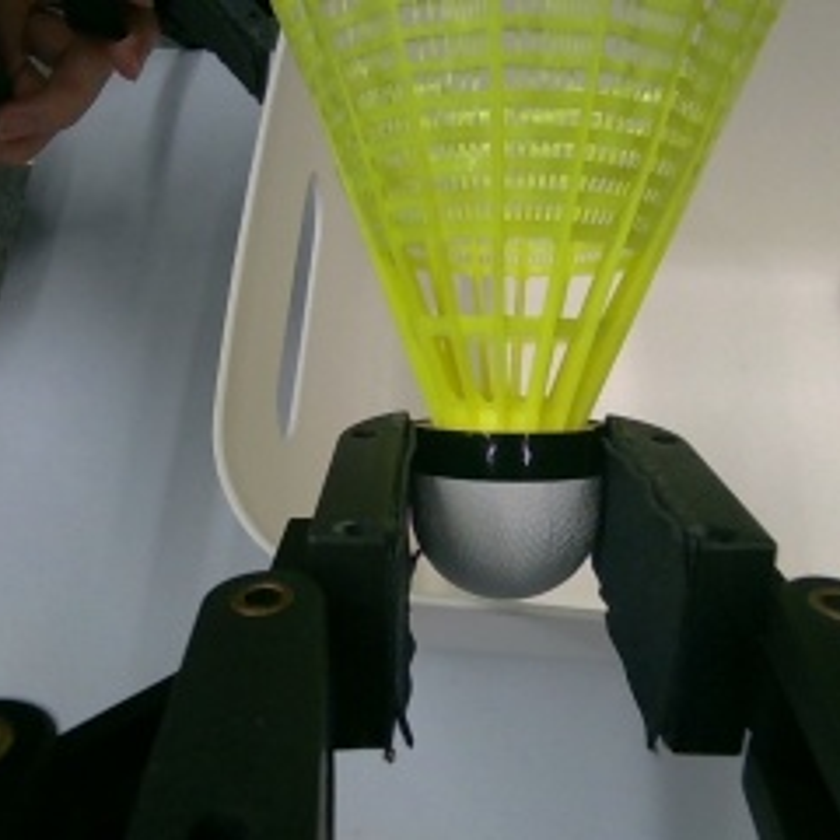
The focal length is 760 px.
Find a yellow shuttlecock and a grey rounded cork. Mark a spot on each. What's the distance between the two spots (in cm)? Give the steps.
Yellow shuttlecock: pixel (530, 211), depth ≈ 8.1 cm
Grey rounded cork: pixel (512, 526), depth ≈ 9.1 cm
Difference in the image plane ≈ 3.5 cm
Depth difference = 9.1 - 8.1 = 1.0 cm
Total distance = √(difference in the image plane² + depth difference²) = √(3.5² + 1.0²) = 3.6 cm
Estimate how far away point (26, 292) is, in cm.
33.5
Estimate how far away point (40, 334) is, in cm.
32.8
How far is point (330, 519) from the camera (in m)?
0.077
